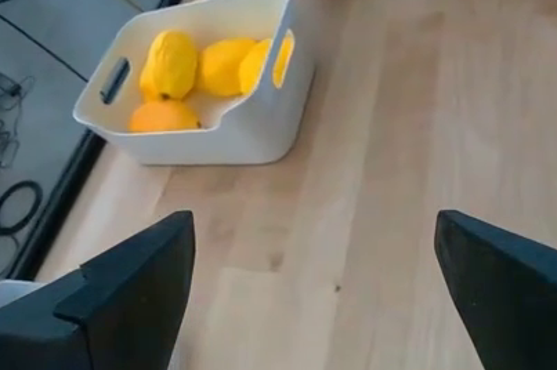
| the yellow fruit at (223, 57) sideways correction (cm; use signs: + is right) | -5.8 |
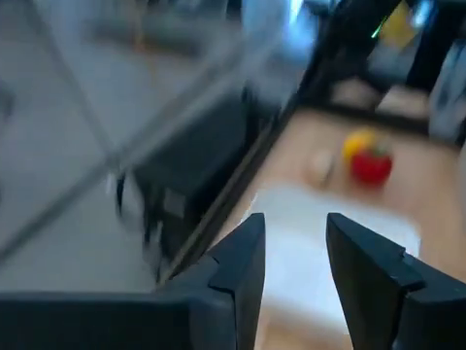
| the red tomato sideways correction (cm; count right as positive) | +14.8 |
